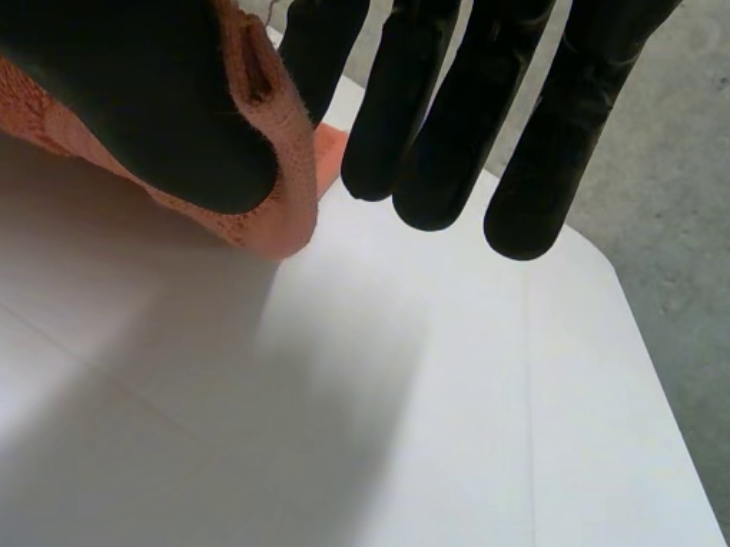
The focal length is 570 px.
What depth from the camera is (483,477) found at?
230mm

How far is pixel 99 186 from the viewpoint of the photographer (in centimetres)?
21.1

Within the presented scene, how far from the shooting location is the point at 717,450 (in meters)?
0.737

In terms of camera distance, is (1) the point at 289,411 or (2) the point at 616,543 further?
(2) the point at 616,543

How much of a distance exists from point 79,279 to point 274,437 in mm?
80

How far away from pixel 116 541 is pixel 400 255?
0.224 metres

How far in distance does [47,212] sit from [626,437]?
31.7 cm

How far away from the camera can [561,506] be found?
24.8 cm

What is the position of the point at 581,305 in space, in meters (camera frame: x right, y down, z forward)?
(0.175, 0.026, 0.463)

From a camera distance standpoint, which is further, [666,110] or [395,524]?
[666,110]

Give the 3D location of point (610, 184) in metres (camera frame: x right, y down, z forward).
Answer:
(0.274, -0.101, 0.634)

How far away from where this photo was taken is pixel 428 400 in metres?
0.246

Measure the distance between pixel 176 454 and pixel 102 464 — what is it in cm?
2.0

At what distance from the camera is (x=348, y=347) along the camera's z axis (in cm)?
23.8

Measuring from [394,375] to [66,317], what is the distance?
0.433ft

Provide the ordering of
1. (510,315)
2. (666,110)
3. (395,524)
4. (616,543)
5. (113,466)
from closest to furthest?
(113,466) → (395,524) → (616,543) → (510,315) → (666,110)

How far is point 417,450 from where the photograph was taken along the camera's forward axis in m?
0.220

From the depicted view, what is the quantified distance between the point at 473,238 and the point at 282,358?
0.251 m

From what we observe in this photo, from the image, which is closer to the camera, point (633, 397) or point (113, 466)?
point (113, 466)

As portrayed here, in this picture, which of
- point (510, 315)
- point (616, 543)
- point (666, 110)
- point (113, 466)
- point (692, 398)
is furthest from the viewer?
point (692, 398)

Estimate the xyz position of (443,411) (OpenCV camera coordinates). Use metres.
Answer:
(0.033, 0.059, 0.246)

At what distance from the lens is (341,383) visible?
221mm

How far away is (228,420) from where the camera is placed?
176mm
